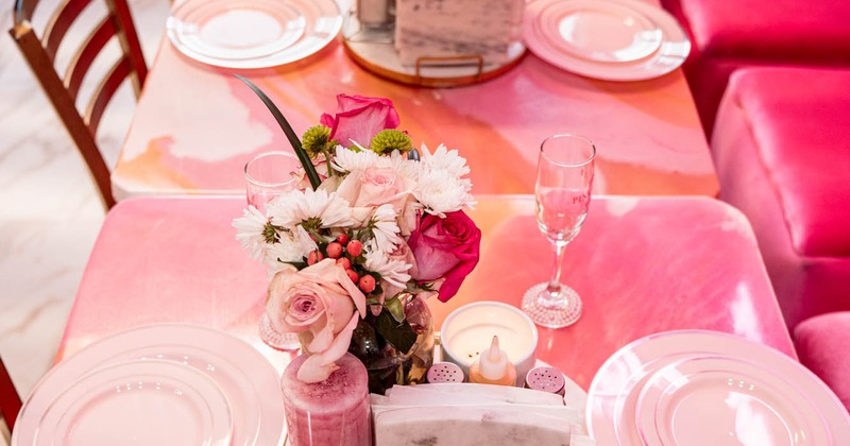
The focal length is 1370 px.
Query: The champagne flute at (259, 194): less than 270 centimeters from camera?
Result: yes
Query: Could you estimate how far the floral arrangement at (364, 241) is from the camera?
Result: 114 centimeters
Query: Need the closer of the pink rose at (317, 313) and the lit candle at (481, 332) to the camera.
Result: the pink rose
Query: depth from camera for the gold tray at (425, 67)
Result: 190 centimeters
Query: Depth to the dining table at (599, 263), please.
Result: 158 centimeters
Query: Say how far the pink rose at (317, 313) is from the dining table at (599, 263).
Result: 56 centimeters
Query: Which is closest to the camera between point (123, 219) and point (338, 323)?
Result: point (338, 323)
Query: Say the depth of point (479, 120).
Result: 183 centimeters
